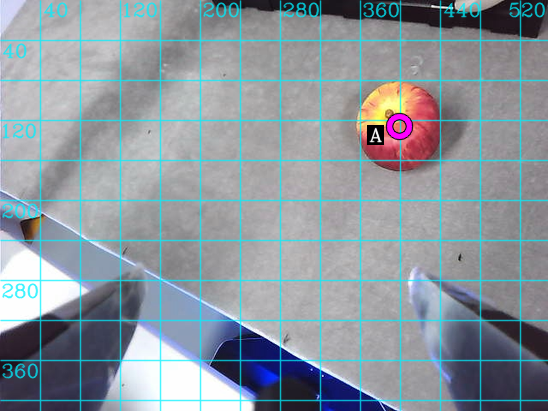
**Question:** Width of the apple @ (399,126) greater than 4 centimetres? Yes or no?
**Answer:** yes

